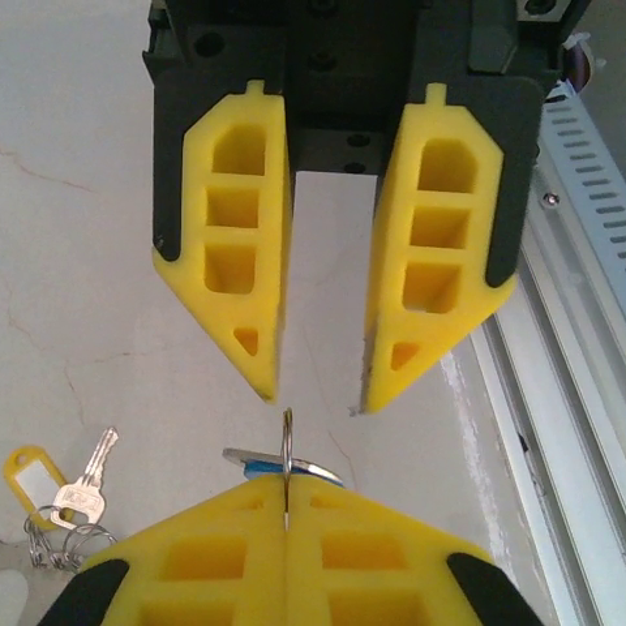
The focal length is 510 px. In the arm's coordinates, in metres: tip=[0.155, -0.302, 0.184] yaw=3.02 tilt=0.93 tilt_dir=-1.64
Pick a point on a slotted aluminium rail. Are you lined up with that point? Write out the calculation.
Slotted aluminium rail: at (607, 327)
Where the gripper would land if lowered vertically: (314, 547)
Offset right in the image ≈ 0.168 m
Offset up in the image ≈ 0.110 m
Image right, in the arm's axes = (cos(yaw), sin(yaw)) = (cos(3.02), sin(3.02)) = (-0.993, 0.121)
Image up, in the arm's axes = (-sin(yaw), cos(yaw)) = (-0.121, -0.993)
Move = offset right × image right + offset up × image up = 0.168 × (-0.993, 0.121) + 0.110 × (-0.121, -0.993) = (-0.180, -0.089) m
New position = tip + move = (0.155, -0.302) + (-0.180, -0.089) = (-0.025, -0.391) m
Length of the move = √((-0.180)² + (-0.089)²) = 0.201 m
Lined up (within 0.02 m)? 0.201 ≥ 0.02, so no
